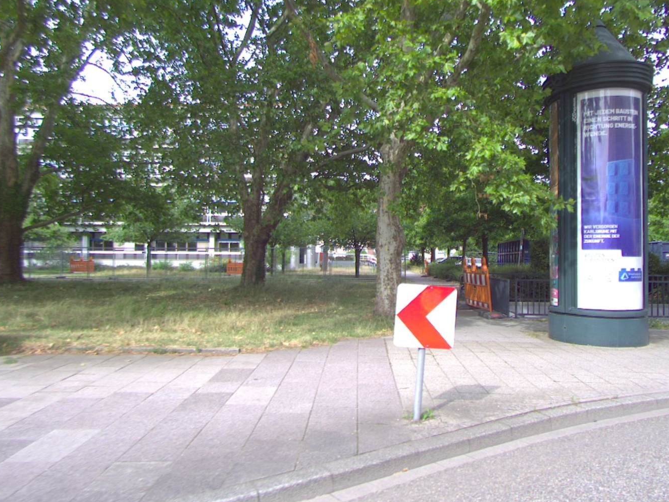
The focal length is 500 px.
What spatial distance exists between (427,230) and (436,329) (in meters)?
23.9

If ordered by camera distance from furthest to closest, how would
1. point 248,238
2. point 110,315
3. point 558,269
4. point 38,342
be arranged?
point 248,238, point 110,315, point 558,269, point 38,342

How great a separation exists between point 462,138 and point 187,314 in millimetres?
7204

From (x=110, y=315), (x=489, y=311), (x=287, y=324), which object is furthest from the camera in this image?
(x=489, y=311)

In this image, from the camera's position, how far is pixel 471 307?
14.0 m

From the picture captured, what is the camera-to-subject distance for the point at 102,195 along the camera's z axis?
21862mm

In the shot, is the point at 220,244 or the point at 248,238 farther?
the point at 220,244

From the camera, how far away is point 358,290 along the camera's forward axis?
65.8 feet

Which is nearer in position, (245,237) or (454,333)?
(454,333)

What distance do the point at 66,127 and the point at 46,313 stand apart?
16.1 m

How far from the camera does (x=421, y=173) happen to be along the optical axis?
2546 centimetres

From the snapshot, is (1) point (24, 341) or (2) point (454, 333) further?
(2) point (454, 333)

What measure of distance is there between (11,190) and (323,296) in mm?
13137

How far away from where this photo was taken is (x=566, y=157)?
8.29 meters

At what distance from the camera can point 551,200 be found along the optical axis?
791cm

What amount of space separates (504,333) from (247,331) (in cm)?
452

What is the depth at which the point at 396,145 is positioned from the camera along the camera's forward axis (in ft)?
34.4

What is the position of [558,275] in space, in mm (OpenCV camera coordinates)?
(3821, 407, 8554)

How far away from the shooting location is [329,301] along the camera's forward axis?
15.2 m

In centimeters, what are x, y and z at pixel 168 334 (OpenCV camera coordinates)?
(-267, 129, 809)

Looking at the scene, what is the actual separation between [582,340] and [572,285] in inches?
34.0

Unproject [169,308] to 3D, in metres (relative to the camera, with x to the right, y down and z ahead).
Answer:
(-4.13, 1.38, 12.59)

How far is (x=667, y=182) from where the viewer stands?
15945mm
